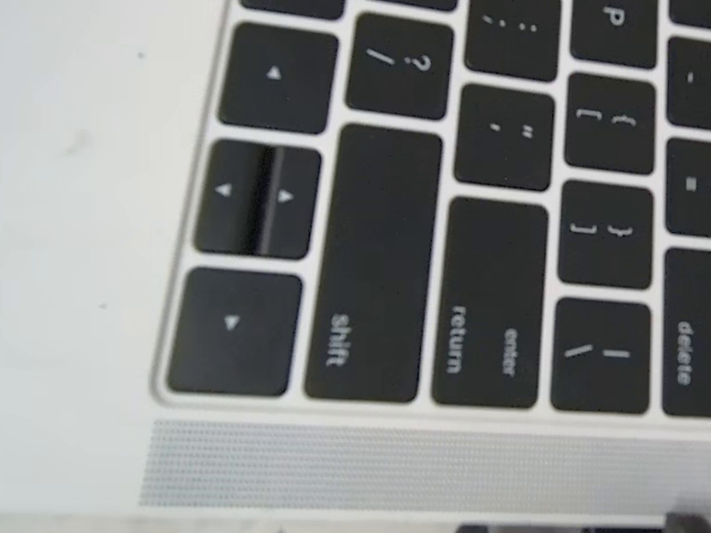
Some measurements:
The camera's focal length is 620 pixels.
### What depth would a depth sensor at the camera report for the spot at pixel [500, 338]? Measure in centimetres. No need to be exact. Leave out the unit.
10

### Find the depth of the spot at pixel [165, 93]. Measure in centimetres. No need to be exact. Leave out the unit.
11

### What is the true 3D distance from the spot at pixel [335, 51] to the spot at pixel [322, 447]? Measure in centimetres. No need to be exact. Leave out the unit.
6

### What is the depth value of the spot at pixel [303, 435]? Measure in centimetres. No need to be exact. Leave out the unit.
10

### Report the depth value at the spot at pixel [335, 51]. Measure in centimetres. No need to be exact. Leave out the unit.
10

### Q: distance between the spot at pixel [640, 367] and the spot at pixel [303, 435]? Measure in centimetres. No need to be exact. Leave out the unit.
5

